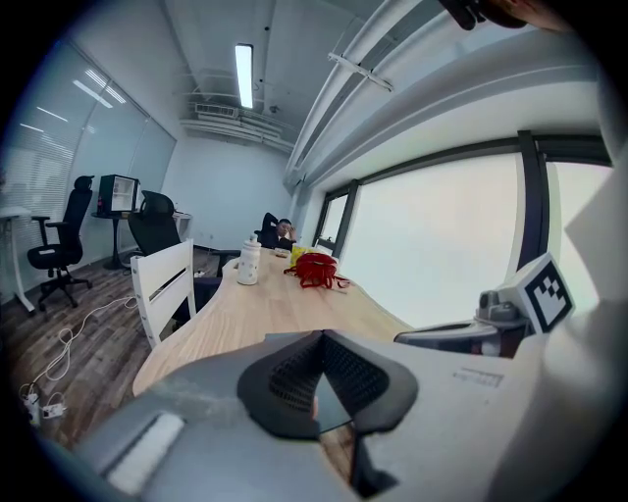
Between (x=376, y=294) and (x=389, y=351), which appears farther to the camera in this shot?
(x=376, y=294)

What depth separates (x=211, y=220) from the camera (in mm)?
2841

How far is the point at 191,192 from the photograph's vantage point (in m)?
2.558

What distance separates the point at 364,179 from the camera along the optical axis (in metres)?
1.571

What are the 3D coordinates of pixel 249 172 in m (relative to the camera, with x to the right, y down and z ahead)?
(-1.526, -1.855, 2.913)

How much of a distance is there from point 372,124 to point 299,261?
1.243 m

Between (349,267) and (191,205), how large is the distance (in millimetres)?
3519

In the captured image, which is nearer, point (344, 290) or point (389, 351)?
point (389, 351)

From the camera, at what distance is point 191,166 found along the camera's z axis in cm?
242.1

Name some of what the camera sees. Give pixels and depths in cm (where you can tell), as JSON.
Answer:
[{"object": "table", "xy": [245, 315], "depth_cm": 35.7}, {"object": "pale bottle", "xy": [249, 262], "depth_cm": 51.5}, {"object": "notebook", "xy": [332, 406]}, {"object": "red bag", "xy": [315, 271], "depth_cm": 68.3}]

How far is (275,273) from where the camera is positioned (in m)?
0.764

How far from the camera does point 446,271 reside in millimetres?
692

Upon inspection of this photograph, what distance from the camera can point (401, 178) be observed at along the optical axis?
1.128 metres

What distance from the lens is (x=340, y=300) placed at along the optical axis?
624mm

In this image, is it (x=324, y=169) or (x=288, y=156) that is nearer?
(x=324, y=169)

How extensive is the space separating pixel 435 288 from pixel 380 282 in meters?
0.486

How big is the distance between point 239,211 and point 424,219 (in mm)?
3348

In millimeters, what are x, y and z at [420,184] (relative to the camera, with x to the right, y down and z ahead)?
(788, -535, 942)
